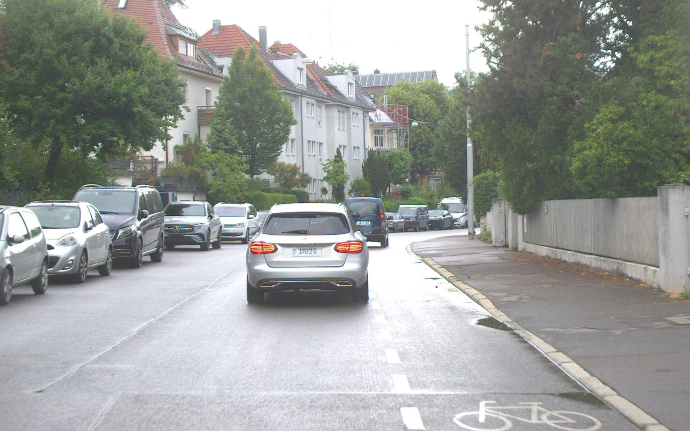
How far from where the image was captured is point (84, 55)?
43126 mm

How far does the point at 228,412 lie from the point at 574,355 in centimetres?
444

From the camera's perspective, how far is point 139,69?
146ft

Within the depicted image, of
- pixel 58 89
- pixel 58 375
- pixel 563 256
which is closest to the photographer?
pixel 58 375

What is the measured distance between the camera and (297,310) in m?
18.4

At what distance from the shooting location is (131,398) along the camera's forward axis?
405 inches

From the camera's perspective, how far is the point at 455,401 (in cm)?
1016

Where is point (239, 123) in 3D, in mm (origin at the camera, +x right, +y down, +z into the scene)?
(-6170, -5362, 76548)

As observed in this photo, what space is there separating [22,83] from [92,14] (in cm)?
335

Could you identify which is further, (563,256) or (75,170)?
(75,170)

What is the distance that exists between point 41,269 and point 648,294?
30.4ft

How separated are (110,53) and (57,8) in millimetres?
2292

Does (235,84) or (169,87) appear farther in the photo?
(235,84)

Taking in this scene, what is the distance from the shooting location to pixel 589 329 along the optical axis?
15.0 metres

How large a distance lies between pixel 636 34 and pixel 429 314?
14.9 m

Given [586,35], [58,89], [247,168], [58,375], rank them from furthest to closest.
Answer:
[247,168] > [58,89] > [586,35] > [58,375]

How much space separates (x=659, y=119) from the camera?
67.2 feet

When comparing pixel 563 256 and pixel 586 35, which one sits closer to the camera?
pixel 586 35

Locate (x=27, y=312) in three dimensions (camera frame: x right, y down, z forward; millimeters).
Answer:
(-4429, 1338, 18196)

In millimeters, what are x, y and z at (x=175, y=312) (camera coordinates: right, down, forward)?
(-2363, 1335, 18158)

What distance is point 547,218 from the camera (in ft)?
99.4

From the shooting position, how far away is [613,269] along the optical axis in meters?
22.5

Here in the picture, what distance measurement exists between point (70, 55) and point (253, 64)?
36.9m
